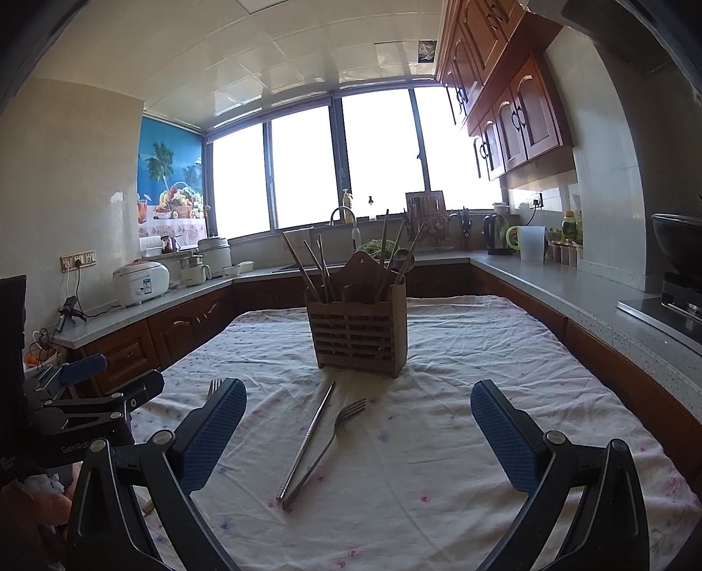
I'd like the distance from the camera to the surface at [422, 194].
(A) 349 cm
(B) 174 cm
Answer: B
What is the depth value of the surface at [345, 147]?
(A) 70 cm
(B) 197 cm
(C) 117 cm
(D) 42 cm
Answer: B
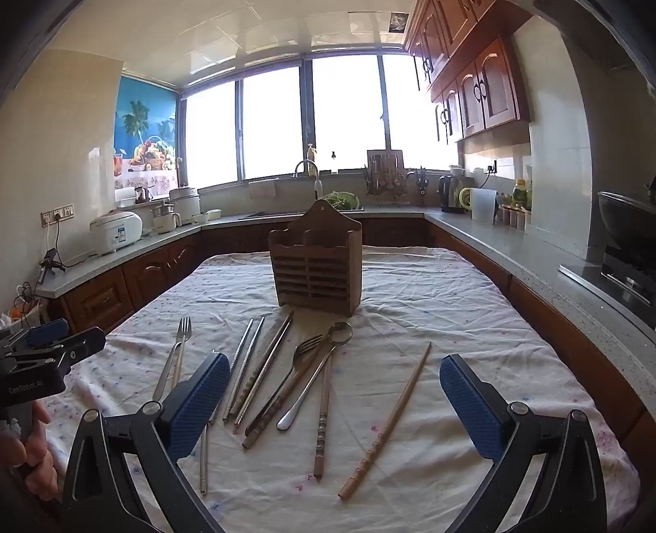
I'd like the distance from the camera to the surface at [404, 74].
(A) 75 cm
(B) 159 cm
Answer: B
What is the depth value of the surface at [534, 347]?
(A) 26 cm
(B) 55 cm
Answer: A
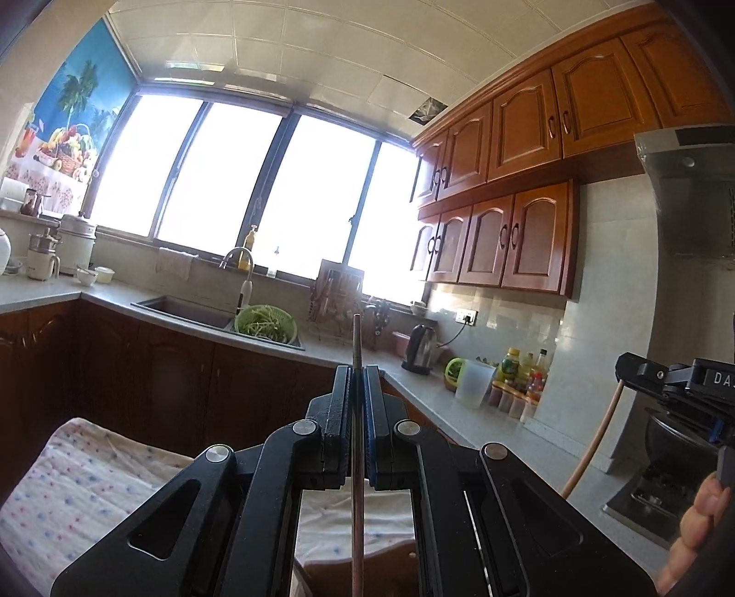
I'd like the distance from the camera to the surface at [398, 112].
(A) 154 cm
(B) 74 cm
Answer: A
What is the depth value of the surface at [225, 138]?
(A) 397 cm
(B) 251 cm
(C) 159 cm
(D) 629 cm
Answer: C
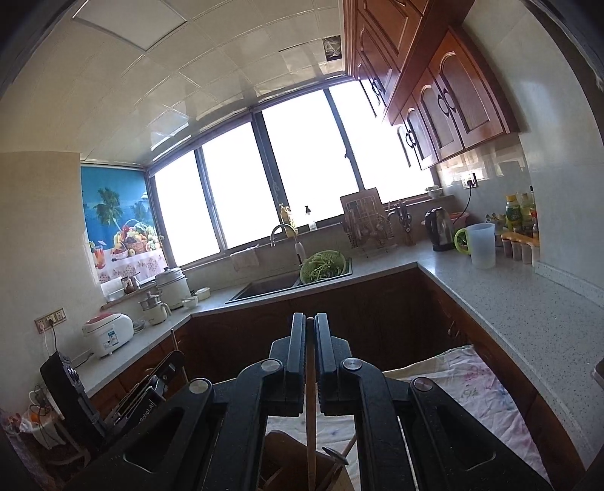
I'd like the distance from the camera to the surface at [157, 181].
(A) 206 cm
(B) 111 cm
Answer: A
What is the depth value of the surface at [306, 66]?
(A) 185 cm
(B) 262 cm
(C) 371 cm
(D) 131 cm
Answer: D
